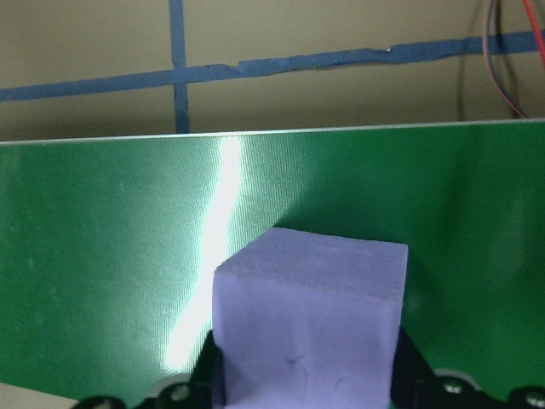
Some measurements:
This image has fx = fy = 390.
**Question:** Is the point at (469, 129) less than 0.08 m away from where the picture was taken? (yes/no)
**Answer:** no

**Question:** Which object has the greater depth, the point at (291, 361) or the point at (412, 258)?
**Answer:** the point at (412, 258)

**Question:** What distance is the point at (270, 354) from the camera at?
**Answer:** 0.129 m

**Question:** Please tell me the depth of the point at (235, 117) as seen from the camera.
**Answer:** 0.250 m

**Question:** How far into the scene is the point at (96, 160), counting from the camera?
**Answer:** 0.196 m

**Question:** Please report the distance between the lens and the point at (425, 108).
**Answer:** 0.215 m

